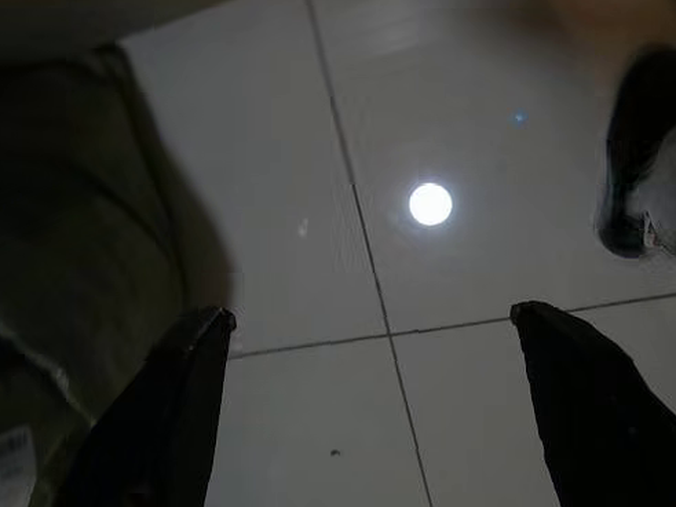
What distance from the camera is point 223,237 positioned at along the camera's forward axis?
0.639 metres

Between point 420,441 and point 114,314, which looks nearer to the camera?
point 114,314

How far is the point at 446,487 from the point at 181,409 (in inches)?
27.76

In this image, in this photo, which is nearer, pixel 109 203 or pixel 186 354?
pixel 186 354

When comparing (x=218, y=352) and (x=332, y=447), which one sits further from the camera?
(x=332, y=447)

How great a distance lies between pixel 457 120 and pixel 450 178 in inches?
2.37

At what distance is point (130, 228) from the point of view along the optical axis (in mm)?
539

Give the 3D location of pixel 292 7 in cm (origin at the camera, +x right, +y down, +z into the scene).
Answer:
(-4.6, -25.1, 57.1)

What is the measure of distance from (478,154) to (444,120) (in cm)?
5.0

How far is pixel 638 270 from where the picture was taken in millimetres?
578

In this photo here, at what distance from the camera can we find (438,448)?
69.3cm

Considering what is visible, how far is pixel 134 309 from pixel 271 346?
8.42 inches

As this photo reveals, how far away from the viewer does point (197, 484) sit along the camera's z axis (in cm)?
8.3

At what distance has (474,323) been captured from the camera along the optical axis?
637mm

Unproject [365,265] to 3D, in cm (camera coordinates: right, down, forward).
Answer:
(3.2, 1.3, 64.1)

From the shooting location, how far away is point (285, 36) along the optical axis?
1.898ft

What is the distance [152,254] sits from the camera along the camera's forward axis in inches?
22.48
